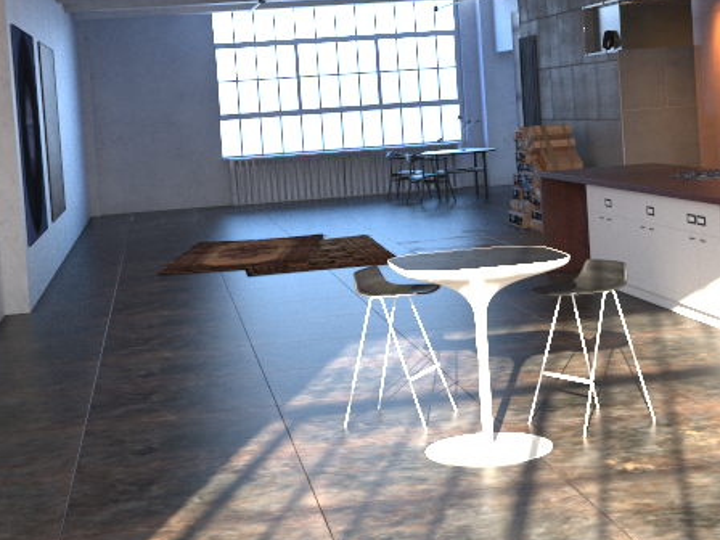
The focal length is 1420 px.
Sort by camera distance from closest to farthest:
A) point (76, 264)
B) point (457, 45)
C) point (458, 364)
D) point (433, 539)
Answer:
point (433, 539)
point (458, 364)
point (76, 264)
point (457, 45)

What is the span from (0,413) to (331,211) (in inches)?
575

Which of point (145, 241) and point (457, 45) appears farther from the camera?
point (457, 45)

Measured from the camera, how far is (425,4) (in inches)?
1051

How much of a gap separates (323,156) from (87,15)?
5169mm

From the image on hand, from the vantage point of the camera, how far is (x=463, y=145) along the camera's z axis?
88.5 ft

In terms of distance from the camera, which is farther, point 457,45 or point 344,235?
point 457,45

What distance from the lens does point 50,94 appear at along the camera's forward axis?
17764 millimetres

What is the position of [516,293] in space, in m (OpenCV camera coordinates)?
(1.36, 0.20, 12.33)

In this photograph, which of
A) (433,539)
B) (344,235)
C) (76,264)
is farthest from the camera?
(344,235)

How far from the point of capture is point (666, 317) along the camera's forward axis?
10.5m

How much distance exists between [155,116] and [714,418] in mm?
19911

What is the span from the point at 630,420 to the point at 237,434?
2.10 m

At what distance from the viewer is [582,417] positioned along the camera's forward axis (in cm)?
757

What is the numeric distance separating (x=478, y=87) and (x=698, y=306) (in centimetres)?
1719

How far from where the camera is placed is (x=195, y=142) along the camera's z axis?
86.1ft

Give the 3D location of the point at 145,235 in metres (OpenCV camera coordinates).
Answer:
(-3.15, -0.52, 21.01)

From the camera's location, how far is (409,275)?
261 inches

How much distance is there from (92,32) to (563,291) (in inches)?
783

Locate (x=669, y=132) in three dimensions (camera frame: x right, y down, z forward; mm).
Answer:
(3610, -1603, 16454)

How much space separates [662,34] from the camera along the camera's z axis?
54.2ft

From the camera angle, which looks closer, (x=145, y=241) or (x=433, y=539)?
(x=433, y=539)

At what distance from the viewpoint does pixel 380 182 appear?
2659cm
